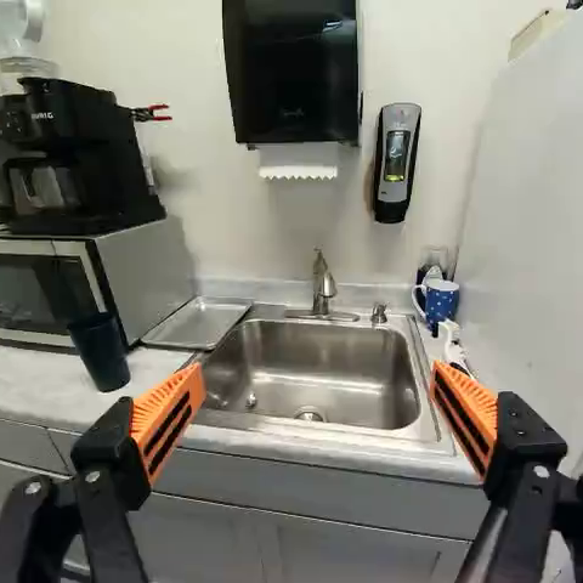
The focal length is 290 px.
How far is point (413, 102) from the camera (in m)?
0.747
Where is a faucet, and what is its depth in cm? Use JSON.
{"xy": [324, 284], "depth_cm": 72.4}
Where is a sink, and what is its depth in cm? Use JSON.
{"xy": [316, 364], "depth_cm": 96.2}
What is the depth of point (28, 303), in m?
0.716
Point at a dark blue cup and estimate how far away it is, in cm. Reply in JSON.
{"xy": [100, 351], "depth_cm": 60.1}
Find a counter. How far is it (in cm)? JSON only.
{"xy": [1, 369], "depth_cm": 72.0}
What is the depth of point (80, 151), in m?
0.678
